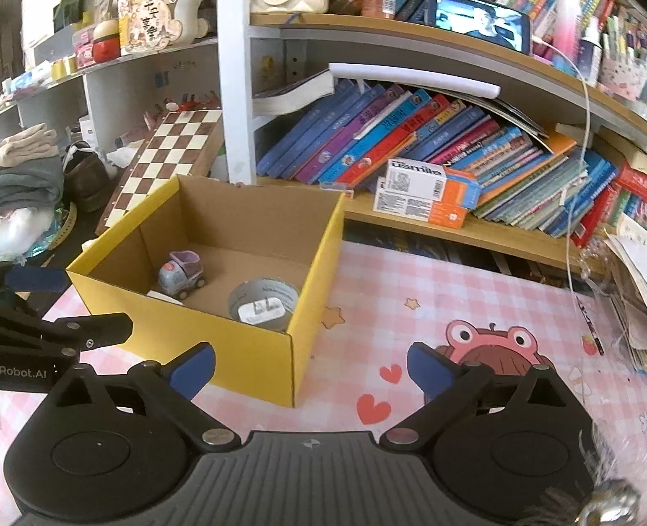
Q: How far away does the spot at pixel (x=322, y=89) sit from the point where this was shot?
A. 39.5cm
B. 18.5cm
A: A
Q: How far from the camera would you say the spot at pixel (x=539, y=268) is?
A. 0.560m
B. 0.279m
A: A
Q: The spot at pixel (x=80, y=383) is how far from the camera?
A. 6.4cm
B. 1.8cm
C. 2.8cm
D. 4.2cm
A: A
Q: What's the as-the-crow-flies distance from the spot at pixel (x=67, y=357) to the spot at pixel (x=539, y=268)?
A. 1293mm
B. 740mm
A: B
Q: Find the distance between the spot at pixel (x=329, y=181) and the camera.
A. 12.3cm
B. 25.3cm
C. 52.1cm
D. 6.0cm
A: C
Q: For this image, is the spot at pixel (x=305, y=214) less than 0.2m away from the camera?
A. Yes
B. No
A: B
